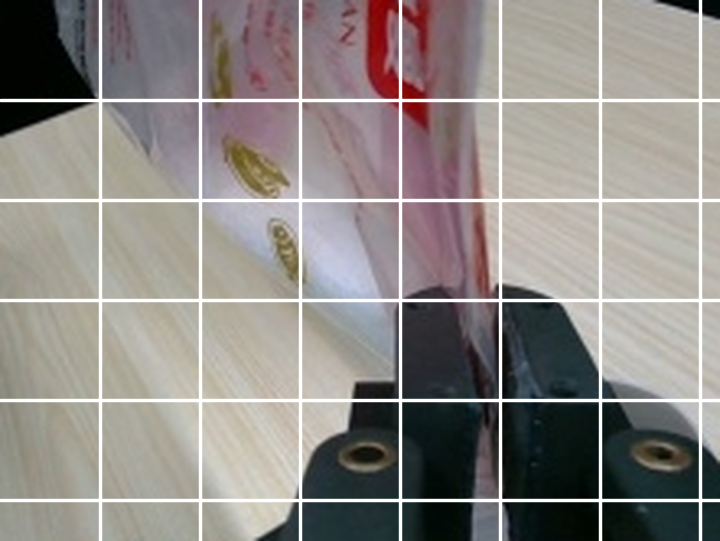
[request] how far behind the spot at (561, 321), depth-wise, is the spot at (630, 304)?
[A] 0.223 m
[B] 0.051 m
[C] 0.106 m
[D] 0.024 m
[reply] [A] 0.223 m
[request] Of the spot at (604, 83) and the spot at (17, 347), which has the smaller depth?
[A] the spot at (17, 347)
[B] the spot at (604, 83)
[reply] [A] the spot at (17, 347)
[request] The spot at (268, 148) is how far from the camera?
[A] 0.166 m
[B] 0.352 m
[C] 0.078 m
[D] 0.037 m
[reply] [A] 0.166 m
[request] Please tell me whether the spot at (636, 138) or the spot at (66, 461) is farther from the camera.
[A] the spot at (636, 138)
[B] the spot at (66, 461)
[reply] [A] the spot at (636, 138)
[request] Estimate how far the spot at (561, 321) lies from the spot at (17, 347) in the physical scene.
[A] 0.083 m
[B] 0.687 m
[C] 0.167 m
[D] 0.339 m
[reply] [D] 0.339 m
